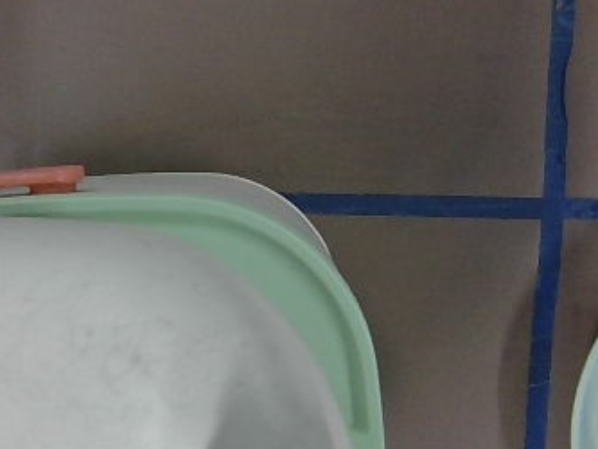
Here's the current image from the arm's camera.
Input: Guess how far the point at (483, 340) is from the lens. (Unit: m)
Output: 0.404 m
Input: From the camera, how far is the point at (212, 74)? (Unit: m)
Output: 0.384 m
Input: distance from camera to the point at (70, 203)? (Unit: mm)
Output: 230 mm
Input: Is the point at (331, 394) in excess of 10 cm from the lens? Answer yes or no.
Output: Yes
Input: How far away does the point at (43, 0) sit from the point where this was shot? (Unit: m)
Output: 0.378 m
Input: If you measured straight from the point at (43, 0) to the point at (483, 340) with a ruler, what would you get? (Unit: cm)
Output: 26.2 cm
